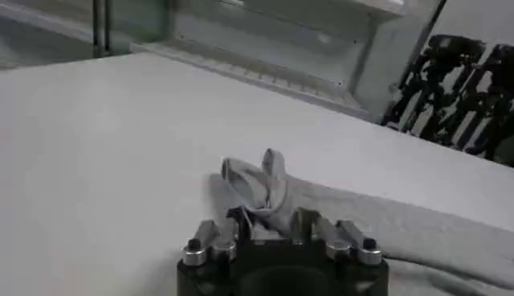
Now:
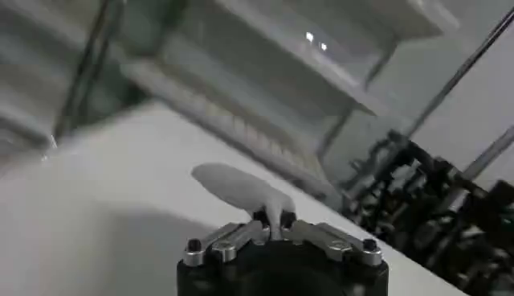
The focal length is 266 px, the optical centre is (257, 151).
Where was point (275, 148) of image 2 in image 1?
[295, 86]
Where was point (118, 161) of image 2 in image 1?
[83, 77]
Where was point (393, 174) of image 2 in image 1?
[441, 83]
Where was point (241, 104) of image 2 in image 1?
[257, 61]
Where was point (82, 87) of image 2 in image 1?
hidden
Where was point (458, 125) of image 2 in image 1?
out of view
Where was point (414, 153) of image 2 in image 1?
[460, 47]
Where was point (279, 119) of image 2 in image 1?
[300, 64]
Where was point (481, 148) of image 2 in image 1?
out of view
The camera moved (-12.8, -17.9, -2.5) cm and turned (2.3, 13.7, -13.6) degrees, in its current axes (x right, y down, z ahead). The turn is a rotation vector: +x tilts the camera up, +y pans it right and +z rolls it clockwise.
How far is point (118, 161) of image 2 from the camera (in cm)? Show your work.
Match in image 1: (83, 77)
Lens distortion: small
Without the rotation = (83, 77) rotated by (-2.3, -13.7, 13.6) degrees = (6, 20)
Disparity in y = 20 - 161 = -141 px
Pixels from centre = 20 - 151 = -131 px
Depth = (focal length × move down - pixels from centre × move ahead) / disparity = (266 × (-17.9) - (-131) × (-2.5)) / (-141) = (-4761.4 - 327.5) / (-141) = -5088.9 / (-141) = 36.1 cm
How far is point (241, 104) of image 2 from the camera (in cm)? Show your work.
Match in image 1: (257, 61)
Lens distortion: small
Without the rotation = (257, 61) rotated by (-2.3, -13.7, 13.6) degrees = (214, 66)
Disparity in y = 66 - 104 = -38 px
Pixels from centre = 66 - 151 = -85 px
Depth = (focal length × move down - pixels from centre × move ahead) / disparity = (266 × (-17.9) - (-85) × (-2.5)) / (-38) = (-4761.4 - 212.5) / (-38) = -4973.9 / (-38) = 130.9 cm
